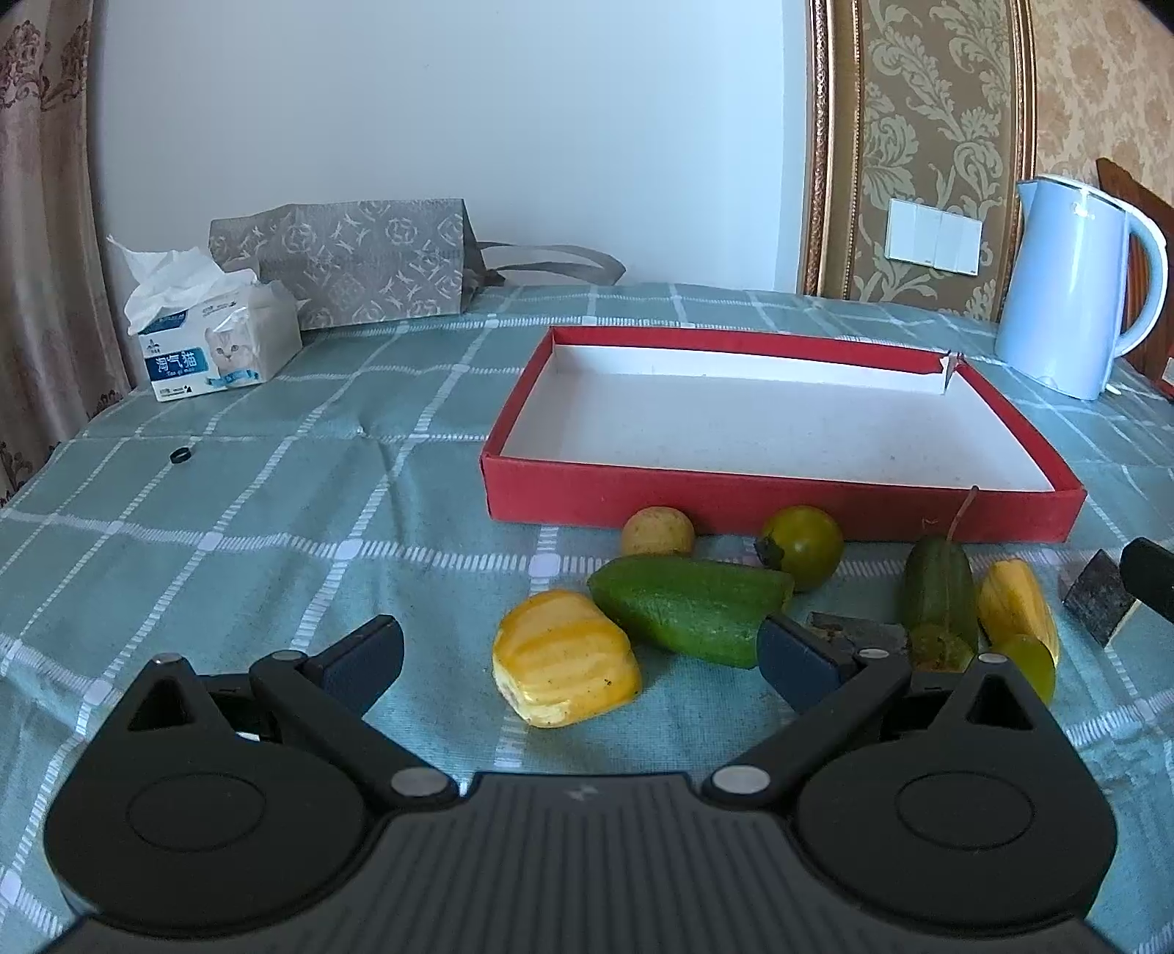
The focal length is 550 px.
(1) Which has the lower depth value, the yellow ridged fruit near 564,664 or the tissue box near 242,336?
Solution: the yellow ridged fruit
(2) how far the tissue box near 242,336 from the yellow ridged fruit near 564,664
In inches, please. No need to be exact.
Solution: 15 in
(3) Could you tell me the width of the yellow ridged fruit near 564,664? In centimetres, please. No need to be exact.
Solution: 4 cm
